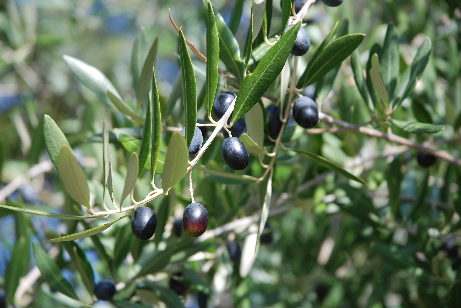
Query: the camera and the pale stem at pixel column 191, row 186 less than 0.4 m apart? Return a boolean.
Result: true
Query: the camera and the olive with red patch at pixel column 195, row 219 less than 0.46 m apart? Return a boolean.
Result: true
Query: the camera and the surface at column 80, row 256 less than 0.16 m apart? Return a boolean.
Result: false
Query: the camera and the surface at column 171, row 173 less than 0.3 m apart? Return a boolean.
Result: true
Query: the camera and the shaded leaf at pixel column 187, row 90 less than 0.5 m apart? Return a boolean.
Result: true
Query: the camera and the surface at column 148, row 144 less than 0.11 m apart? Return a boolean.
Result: false
